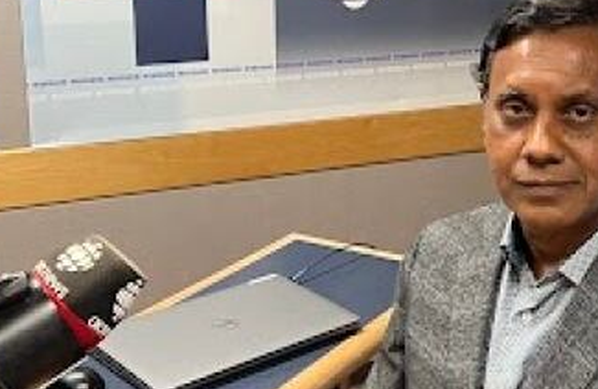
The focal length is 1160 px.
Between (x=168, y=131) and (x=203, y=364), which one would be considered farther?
(x=168, y=131)

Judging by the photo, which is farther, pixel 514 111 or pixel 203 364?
pixel 203 364

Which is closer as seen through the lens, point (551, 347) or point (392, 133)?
point (551, 347)

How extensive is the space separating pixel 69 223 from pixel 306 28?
2.61ft

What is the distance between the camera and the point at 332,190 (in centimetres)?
319

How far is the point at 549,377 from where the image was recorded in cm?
128

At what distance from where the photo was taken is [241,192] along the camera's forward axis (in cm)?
308

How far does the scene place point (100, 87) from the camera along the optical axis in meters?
2.89

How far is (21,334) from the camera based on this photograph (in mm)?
998

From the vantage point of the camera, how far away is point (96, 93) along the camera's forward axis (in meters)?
2.89

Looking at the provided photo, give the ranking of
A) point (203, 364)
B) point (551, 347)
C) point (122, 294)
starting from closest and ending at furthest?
1. point (122, 294)
2. point (551, 347)
3. point (203, 364)

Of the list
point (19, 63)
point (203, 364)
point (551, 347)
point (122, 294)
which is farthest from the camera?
point (19, 63)

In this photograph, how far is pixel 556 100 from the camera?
1.30 metres

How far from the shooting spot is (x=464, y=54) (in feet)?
10.9

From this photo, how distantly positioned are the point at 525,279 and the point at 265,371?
621 millimetres

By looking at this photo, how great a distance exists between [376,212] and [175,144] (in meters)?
0.63

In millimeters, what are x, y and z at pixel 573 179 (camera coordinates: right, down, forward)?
(314, -17, 1306)

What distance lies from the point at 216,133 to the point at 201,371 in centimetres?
125

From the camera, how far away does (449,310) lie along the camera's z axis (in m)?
1.42

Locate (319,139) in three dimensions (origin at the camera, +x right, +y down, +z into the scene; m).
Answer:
(0.06, -0.15, 3.13)

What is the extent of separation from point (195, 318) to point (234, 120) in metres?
1.10

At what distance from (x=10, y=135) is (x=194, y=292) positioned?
33.5 inches

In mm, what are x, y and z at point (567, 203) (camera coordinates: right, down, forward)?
(311, 11, 1319)
